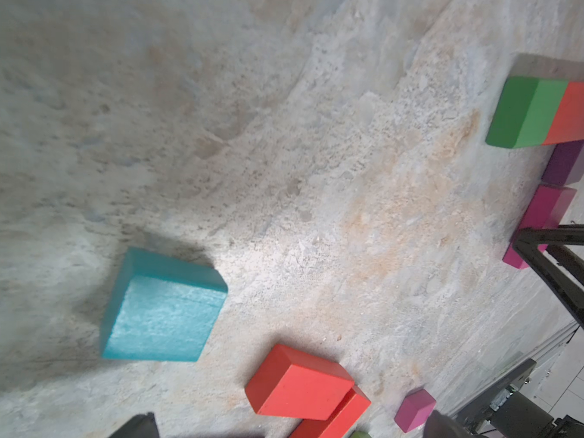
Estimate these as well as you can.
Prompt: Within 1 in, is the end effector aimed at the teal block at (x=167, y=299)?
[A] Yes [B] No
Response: B

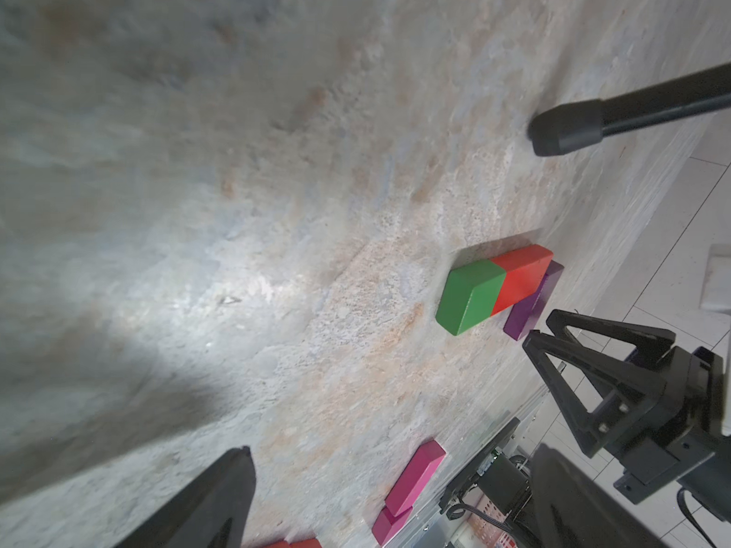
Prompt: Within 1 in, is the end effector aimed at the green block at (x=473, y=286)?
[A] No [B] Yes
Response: A

